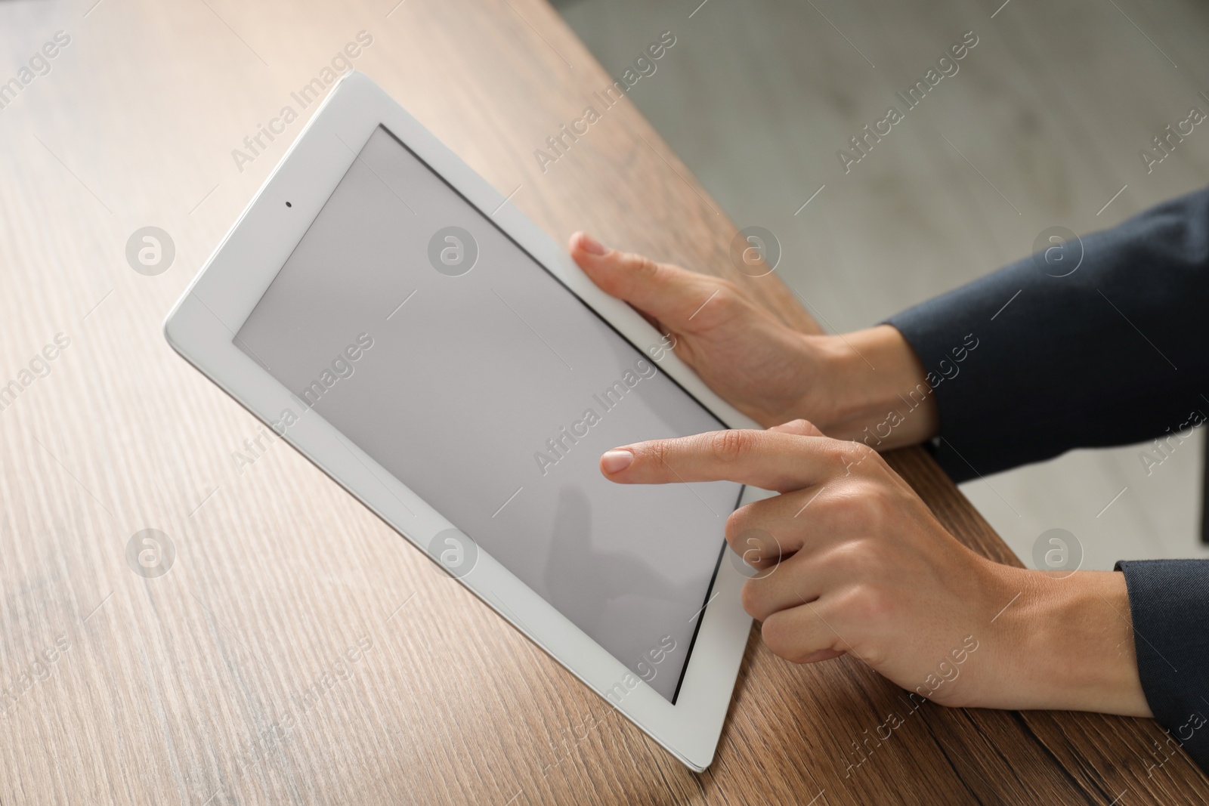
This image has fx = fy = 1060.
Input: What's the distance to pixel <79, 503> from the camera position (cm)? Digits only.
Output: 38.6
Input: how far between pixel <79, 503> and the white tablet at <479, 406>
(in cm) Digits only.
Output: 16.1
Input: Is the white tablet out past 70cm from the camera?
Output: No.
